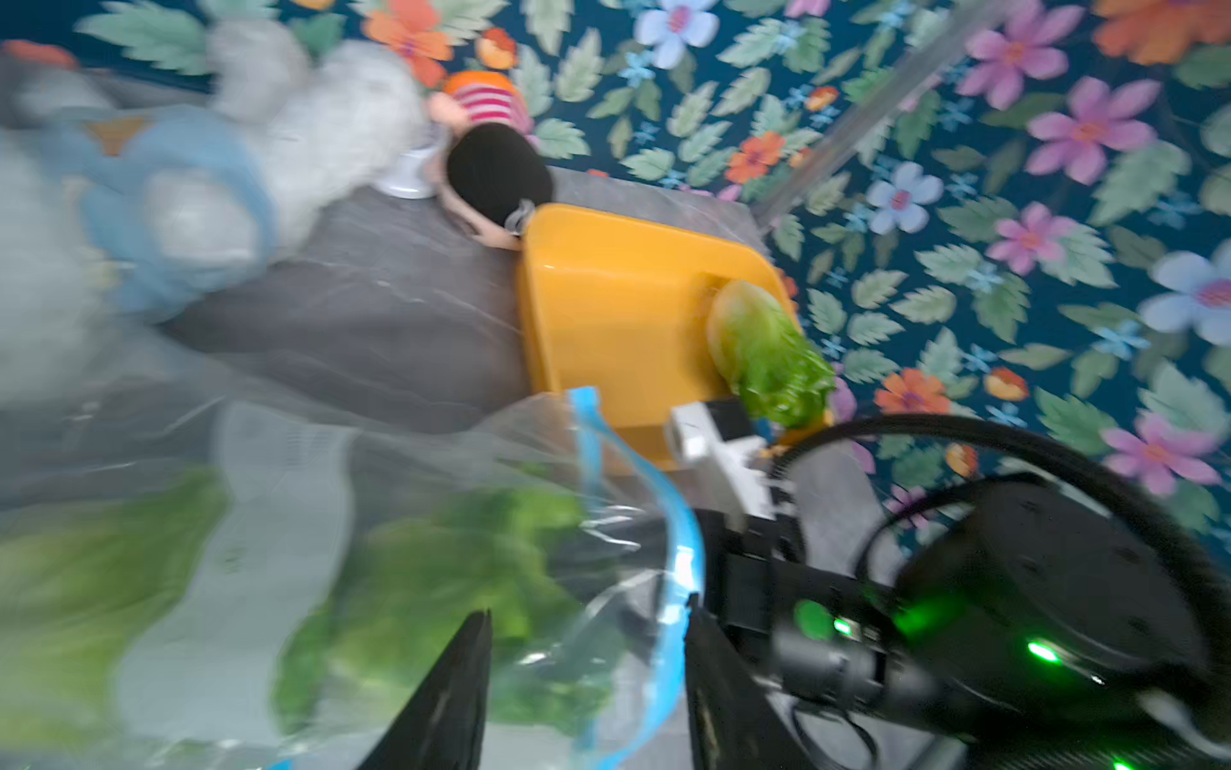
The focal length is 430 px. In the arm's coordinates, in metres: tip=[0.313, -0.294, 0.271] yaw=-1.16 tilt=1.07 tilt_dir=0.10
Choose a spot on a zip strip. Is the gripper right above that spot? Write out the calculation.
Zip strip: at (679, 586)
Where the gripper would land: (412, 647)
Gap right in the image ≈ 0.071 m
Gap up in the image ≈ 0.018 m
Image right, in the arm's axes = (cos(yaw), sin(yaw)) = (cos(-1.16), sin(-1.16)) = (0.399, -0.917)
Image up, in the arm's axes = (-sin(yaw), cos(yaw)) = (0.917, 0.399)
Move = gap right * image right + gap up * image up = 0.071 * (0.399, -0.917) + 0.018 * (0.917, 0.399) = (0.045, -0.058) m
Goal = tip + move = (0.313, -0.294) + (0.045, -0.058) = (0.358, -0.352) m
Length of the move = sqrt(0.045^2 + (-0.058)^2) = 0.073 m
Lined up (within 0.02 m)? 0.073 >= 0.02, so no
